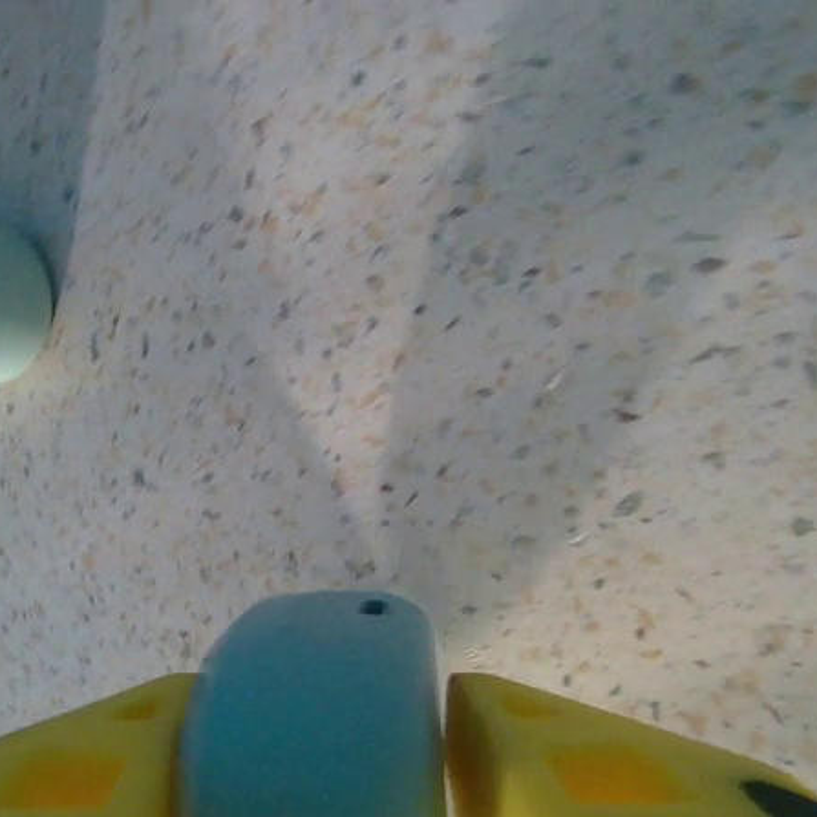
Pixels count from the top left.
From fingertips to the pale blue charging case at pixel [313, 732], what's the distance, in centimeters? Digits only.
2.4
